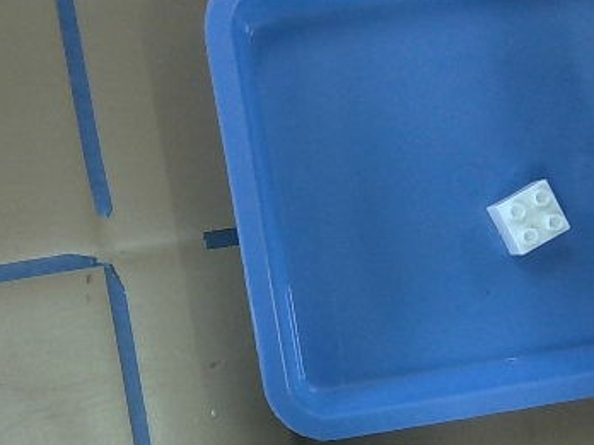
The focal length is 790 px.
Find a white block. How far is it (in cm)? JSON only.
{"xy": [528, 220], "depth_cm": 44.9}
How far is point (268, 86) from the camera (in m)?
0.46
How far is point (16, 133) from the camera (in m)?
0.46
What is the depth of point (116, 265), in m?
0.47
